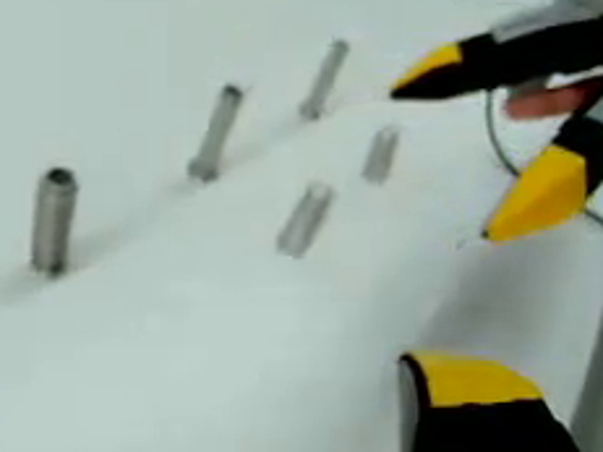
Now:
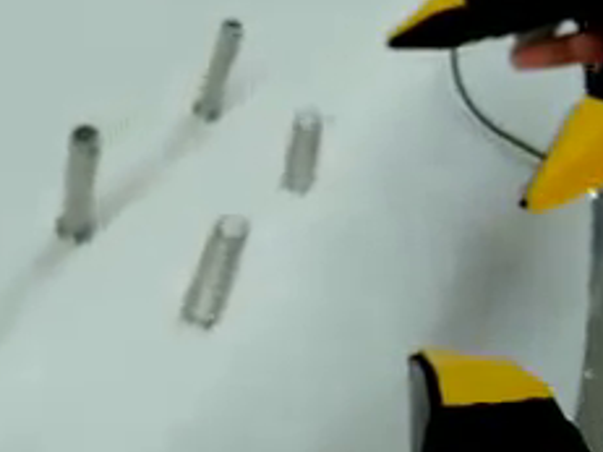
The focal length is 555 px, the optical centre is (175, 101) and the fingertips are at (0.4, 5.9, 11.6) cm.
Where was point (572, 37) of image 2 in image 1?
[559, 90]
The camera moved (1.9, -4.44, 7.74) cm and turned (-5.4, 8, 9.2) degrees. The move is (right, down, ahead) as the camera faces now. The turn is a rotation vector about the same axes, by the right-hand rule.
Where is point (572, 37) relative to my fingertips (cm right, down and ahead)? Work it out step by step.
Same point in image 1: (559, 90)
Lens distortion: too large to triangulate
Estimated depth ≈ 22.6 cm
Right of the camera ≈ 20.0 cm
Down from the camera ≈ -3.2 cm
Offset = (right, down, depth) - fingertips = (20.0, -3.2, 22.6) - (0.4, 5.9, 11.6) = (19.6, -9.1, 11.0) cm
Would the fingertips close on that exact spot? no
